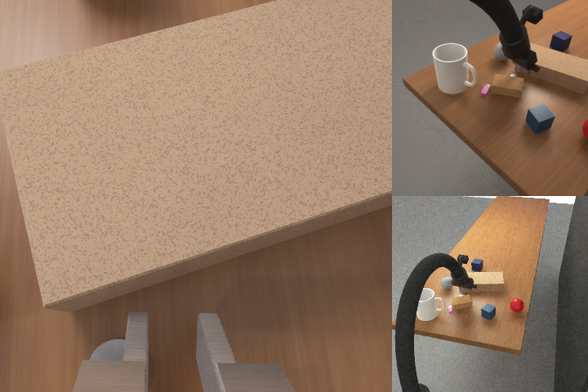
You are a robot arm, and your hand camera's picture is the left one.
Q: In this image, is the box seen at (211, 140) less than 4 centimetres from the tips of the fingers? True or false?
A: false
